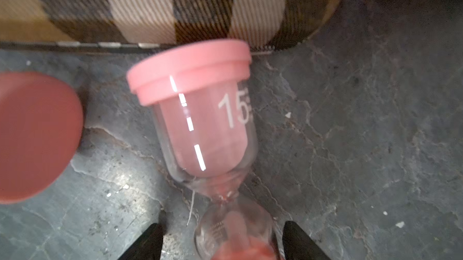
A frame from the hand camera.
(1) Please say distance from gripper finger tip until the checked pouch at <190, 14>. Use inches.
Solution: About 3.8 inches.
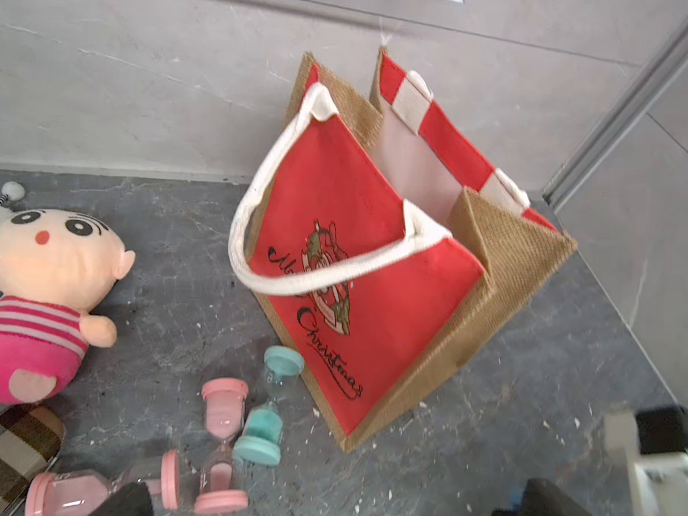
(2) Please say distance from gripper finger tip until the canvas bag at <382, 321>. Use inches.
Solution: About 8.6 inches.
